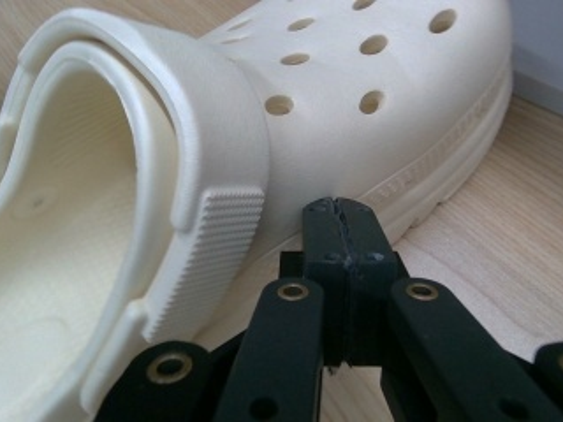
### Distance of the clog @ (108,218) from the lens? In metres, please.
approximately 0.143 metres

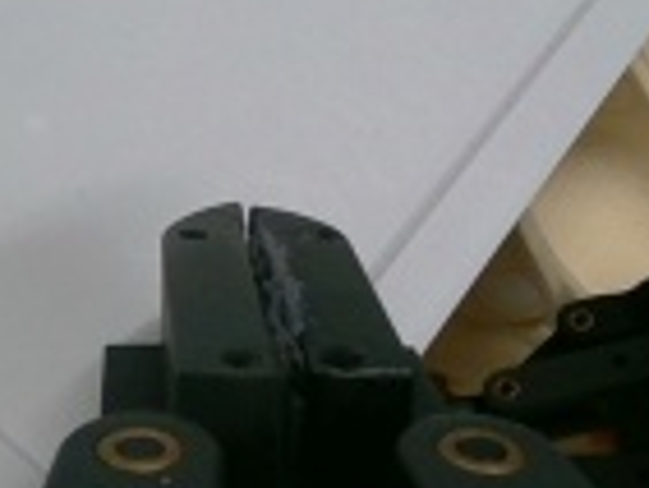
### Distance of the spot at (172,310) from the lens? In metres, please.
approximately 0.083 metres

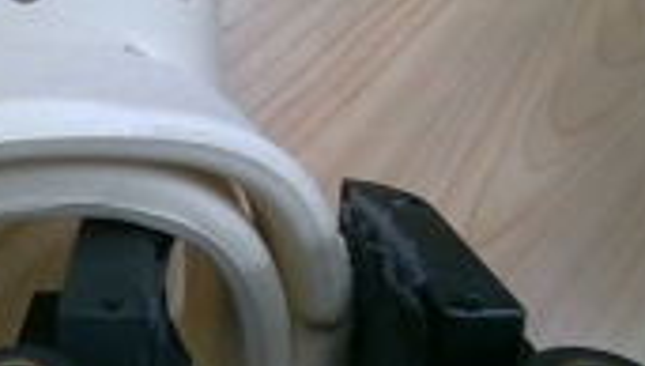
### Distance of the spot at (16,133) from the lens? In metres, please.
approximately 0.071 metres

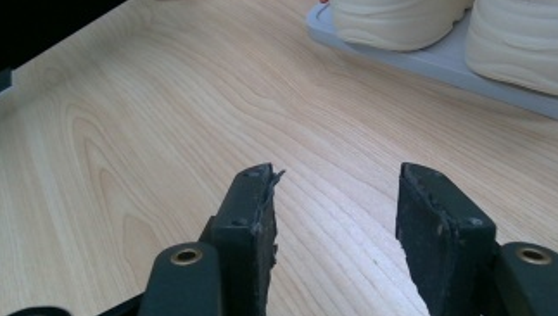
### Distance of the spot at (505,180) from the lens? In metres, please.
approximately 0.187 metres

